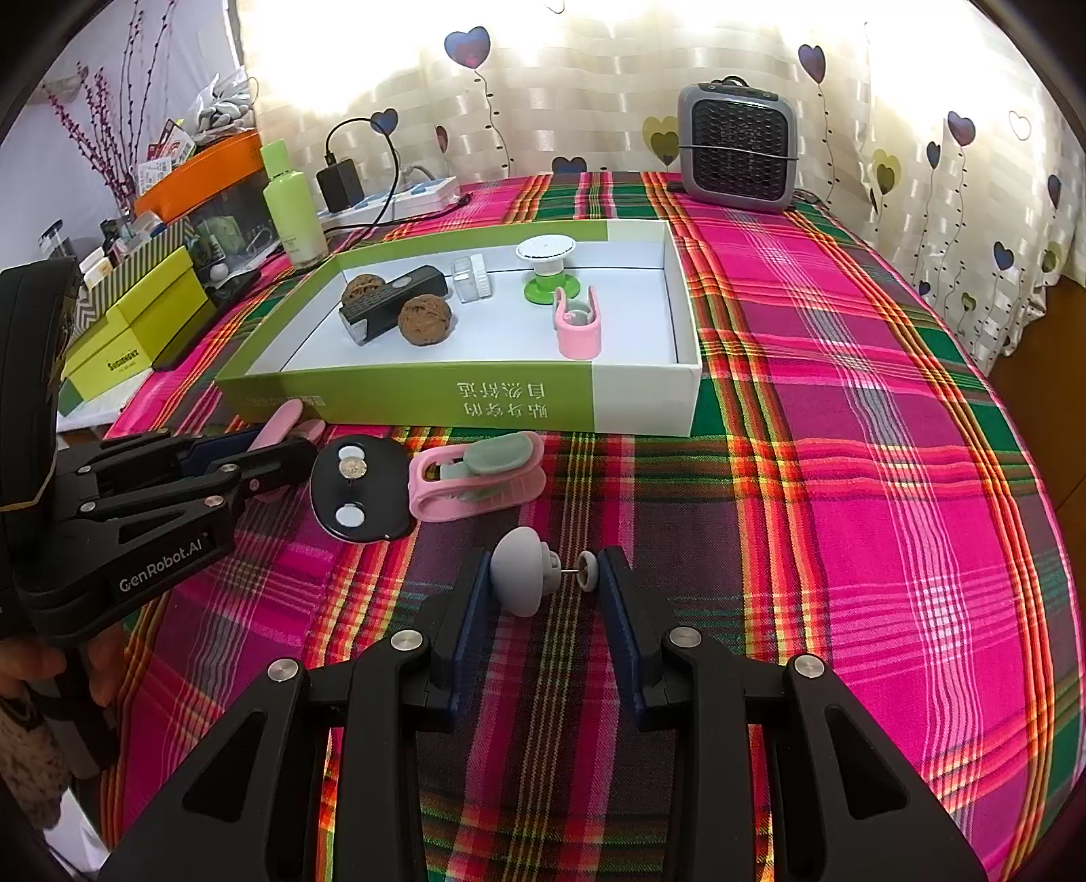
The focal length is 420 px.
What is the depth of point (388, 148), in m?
0.48
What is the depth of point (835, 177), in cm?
38.2
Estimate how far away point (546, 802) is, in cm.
8.3
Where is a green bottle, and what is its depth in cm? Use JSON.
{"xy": [288, 197], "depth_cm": 30.9}
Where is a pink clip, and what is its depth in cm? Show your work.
Position in the image: (435, 501)
Opposite edges: (408, 490), (540, 467)
Size in the image = sqrt((540 - 408)^2 + (490 - 467)^2) = 134 px
True size: about 4.4 cm
Depth = focal length * true size / size in the image = 420 * 4.4 / 134 = 13.8 cm
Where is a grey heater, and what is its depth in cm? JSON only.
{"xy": [737, 133], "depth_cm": 26.5}
